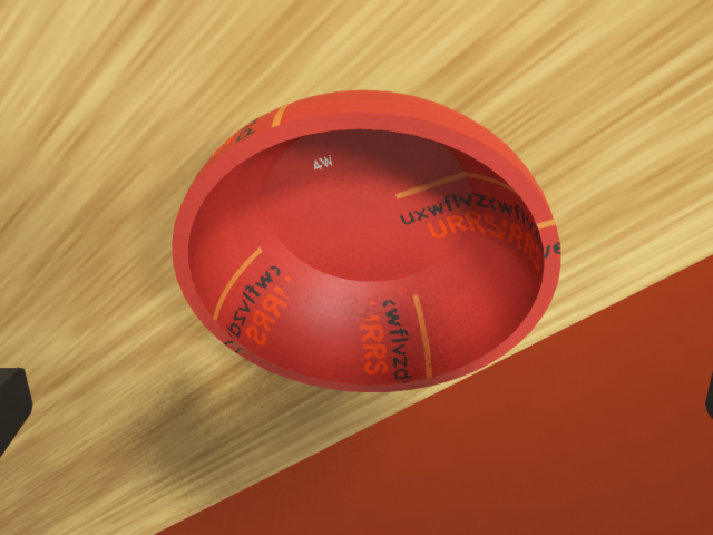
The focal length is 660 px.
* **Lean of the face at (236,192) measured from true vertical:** 41°
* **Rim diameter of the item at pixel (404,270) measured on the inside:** 3.0 inches
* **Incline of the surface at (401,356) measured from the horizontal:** 74°
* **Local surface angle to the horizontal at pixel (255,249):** 47°
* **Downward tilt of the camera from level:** 46°
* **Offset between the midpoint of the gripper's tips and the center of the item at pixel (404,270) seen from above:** 0.9 inches
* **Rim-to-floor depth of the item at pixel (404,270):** 1.0 inches
